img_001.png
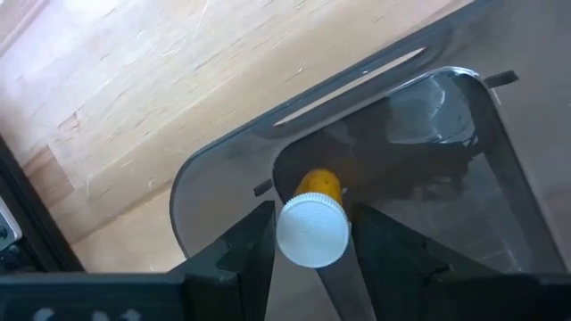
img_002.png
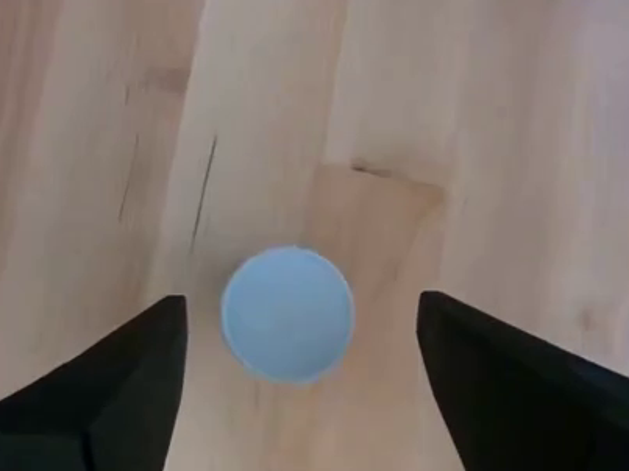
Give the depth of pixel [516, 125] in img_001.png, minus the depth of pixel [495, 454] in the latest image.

5.8 cm

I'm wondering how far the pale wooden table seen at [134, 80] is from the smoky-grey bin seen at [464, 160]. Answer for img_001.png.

around 20.2 cm

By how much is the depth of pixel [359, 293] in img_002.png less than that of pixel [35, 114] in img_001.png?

5.3 cm

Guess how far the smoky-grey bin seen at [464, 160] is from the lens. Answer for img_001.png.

around 14.8 cm

